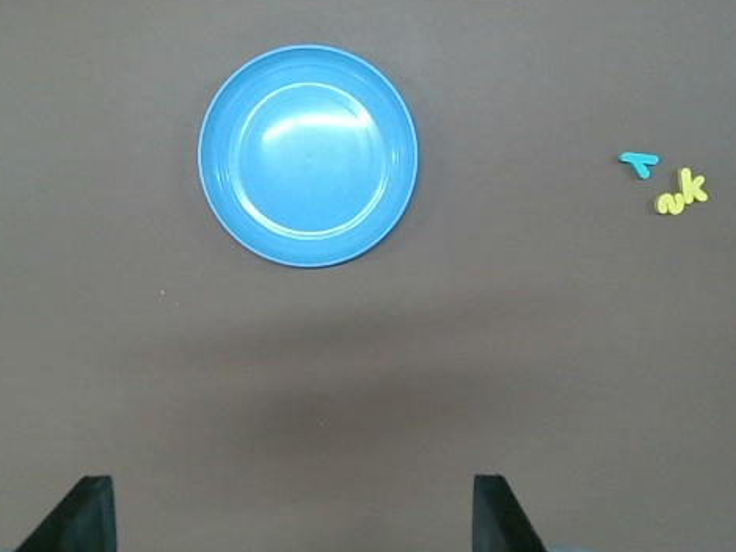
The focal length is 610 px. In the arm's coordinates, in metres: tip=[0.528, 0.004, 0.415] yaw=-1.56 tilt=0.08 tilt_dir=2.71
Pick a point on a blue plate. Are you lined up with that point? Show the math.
Blue plate: pixel (306, 154)
Spot straight below the gripper: (337, 258)
Gap right in the picture ≈ -0.027 m
Gap up in the picture ≈ 0.095 m
Picture right, in the arm's axes = (cos(yaw), sin(yaw)) = (cos(-1.56), sin(-1.56)) = (0.011, -1.000)
Picture up, in the arm's axes = (-sin(yaw), cos(yaw)) = (1.000, 0.011)
Move = gap right * picture right + gap up * picture up = -0.027 * (0.011, -1.000) + 0.095 * (1.000, 0.011) = (0.095, 0.028) m
Goal = tip + move = (0.528, 0.004) + (0.095, 0.028) = (0.623, 0.032) m
Length of the move = sqrt(0.095^2 + 0.028^2) = 0.099 m
Lined up (within 0.02 m)? 0.099 >= 0.02, so no
